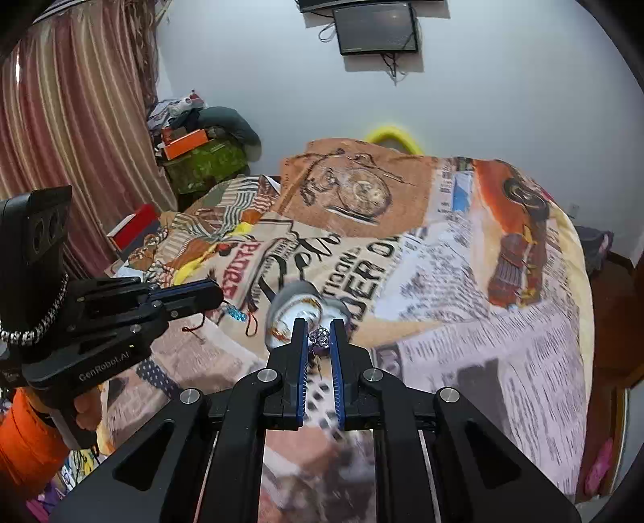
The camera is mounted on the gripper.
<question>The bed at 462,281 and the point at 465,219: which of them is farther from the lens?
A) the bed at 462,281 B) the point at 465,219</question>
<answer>B)</answer>
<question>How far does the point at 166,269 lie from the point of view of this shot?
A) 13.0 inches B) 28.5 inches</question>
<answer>B)</answer>
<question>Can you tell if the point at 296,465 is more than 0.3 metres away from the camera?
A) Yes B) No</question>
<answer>B)</answer>
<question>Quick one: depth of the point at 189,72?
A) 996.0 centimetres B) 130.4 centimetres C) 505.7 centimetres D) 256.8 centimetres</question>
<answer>B)</answer>
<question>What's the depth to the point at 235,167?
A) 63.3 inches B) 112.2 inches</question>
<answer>A)</answer>
